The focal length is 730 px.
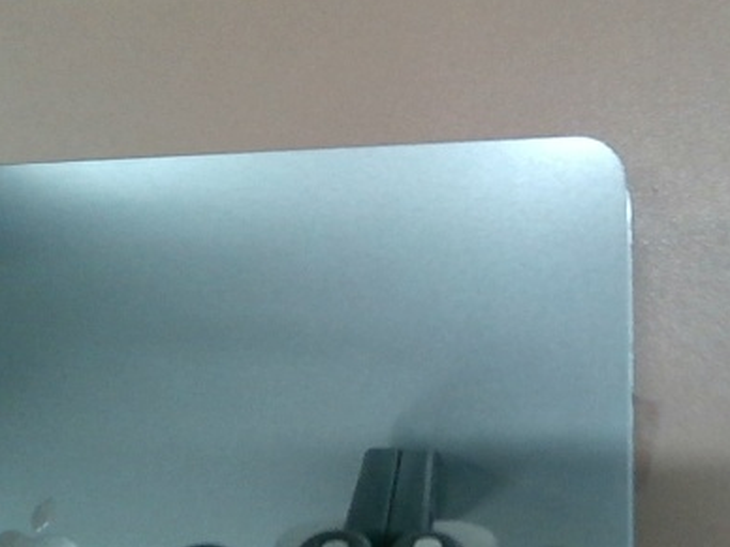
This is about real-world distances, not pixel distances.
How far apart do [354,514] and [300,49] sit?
15.7 cm

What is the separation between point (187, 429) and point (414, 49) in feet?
0.428

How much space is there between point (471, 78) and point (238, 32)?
0.084 m

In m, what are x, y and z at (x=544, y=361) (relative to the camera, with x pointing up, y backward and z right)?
(-0.023, -0.185, 0.046)

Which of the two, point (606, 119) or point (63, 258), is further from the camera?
point (63, 258)

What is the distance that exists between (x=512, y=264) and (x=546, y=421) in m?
0.041

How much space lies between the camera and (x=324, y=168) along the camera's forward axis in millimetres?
203

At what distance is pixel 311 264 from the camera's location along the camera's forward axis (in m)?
0.203

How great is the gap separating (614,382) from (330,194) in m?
0.090

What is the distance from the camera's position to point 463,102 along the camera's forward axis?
0.216 metres

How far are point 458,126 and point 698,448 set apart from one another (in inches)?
4.42

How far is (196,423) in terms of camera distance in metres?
0.210

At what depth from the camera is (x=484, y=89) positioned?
21.5cm

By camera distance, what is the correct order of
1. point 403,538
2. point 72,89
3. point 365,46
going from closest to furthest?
point 403,538 < point 365,46 < point 72,89

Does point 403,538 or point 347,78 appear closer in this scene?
point 403,538

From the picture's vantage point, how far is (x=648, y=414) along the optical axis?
0.187 m

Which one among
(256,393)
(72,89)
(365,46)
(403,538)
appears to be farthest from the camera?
(72,89)

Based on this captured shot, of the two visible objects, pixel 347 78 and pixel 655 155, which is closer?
pixel 655 155

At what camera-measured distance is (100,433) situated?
8.58 inches

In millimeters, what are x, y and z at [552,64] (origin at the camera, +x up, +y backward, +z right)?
(62, -208, 55)

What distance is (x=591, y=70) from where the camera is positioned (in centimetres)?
20.4

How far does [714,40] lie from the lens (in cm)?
19.2

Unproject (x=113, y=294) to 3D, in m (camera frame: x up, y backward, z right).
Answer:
(-0.006, -0.219, -0.071)
